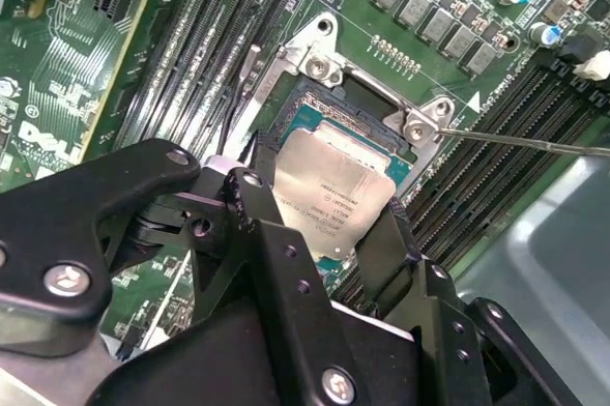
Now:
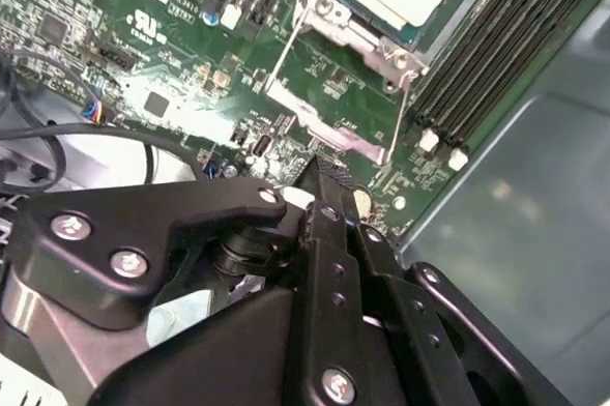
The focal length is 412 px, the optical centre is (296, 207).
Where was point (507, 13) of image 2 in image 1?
[435, 210]
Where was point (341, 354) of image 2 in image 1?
on the gripper
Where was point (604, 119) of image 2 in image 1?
hidden
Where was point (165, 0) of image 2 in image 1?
hidden
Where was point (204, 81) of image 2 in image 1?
hidden
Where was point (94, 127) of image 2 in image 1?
out of view
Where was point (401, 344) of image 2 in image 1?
on the gripper
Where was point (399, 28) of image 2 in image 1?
hidden
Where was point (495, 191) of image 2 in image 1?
hidden
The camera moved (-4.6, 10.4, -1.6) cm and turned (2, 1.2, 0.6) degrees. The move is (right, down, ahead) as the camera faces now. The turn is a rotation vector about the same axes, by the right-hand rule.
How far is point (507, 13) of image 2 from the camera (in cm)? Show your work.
Same point in image 1: (435, 210)
Lens distortion: small
With the camera's turn undone = (435, 210) rotated by (-2, -1.2, -0.6) degrees = (426, 223)
Shift in y = 223 - 13 = 210 px
Pixels from centre = 223 - 207 = 16 px
Depth = (focal length * move down - pixels from centre * move ahead) / shift = (412 * 10.4 - 16 * (-1.6)) / 210 = (4284.8 - (-25.6)) / 210 = 4310.4 / 210 = 20.5 cm
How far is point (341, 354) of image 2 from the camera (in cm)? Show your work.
Same point in image 1: it moves with the camera, so can't triangulate
Depth ~ 7.1 cm
